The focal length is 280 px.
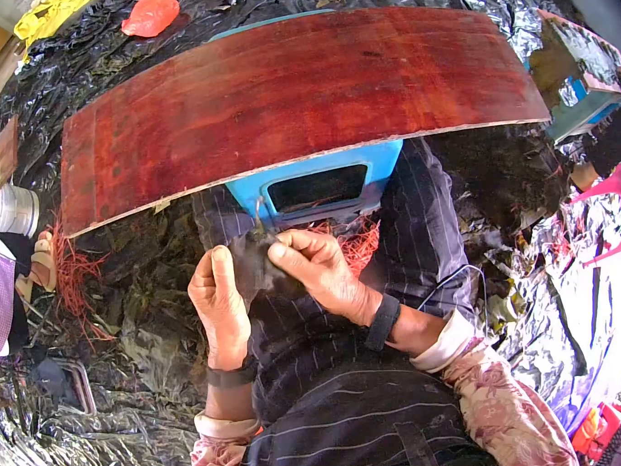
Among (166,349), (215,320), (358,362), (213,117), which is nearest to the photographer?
(215,320)

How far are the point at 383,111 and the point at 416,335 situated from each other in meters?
0.284

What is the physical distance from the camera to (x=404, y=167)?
0.557 metres

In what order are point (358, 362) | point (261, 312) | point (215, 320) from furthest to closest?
point (261, 312) → point (358, 362) → point (215, 320)

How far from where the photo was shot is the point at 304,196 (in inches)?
31.83

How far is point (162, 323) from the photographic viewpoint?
678mm

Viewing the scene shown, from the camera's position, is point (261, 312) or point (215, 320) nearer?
point (215, 320)

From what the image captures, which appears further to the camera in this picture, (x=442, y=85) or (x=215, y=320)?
(x=442, y=85)

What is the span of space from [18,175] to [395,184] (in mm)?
1616

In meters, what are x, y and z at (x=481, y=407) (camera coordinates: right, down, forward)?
(0.167, 0.155, 0.185)

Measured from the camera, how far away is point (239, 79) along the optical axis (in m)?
0.356

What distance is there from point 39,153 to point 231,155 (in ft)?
4.259

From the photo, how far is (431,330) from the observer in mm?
301

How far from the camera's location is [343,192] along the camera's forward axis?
0.799 meters

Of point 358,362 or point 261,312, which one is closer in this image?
point 358,362

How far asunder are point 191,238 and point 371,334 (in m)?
0.631

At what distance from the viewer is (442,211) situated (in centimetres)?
46.6

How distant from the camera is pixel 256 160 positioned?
344mm

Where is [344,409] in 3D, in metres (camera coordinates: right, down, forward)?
(0.039, 0.169, 0.232)

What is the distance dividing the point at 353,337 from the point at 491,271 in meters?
0.614

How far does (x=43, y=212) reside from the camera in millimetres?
806

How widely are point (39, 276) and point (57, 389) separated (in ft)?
1.728

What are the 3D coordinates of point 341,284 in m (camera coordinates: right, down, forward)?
(0.034, 0.054, 0.293)
